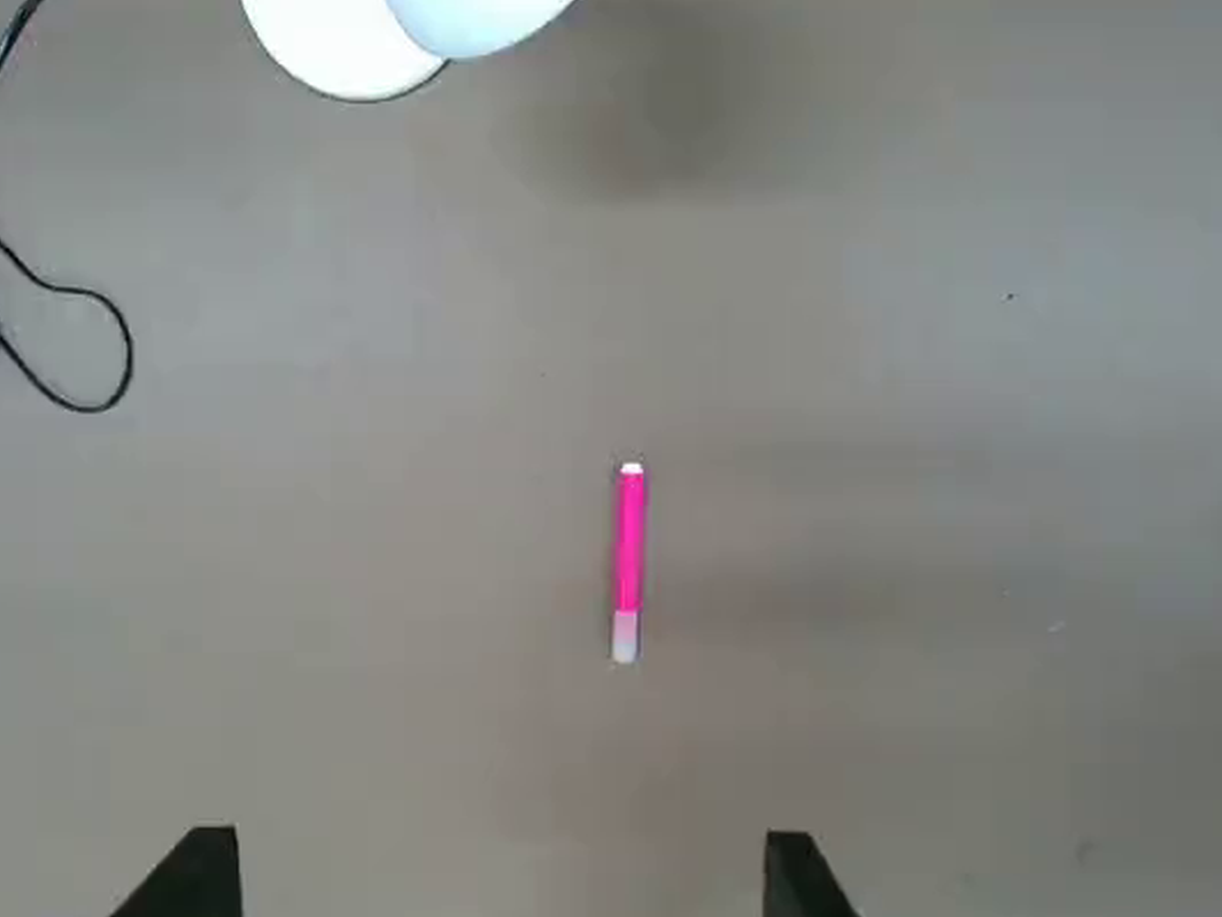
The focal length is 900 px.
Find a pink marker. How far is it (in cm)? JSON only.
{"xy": [630, 479], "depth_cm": 57.3}
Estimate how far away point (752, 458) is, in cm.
58.0
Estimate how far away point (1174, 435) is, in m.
0.579
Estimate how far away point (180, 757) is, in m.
0.623
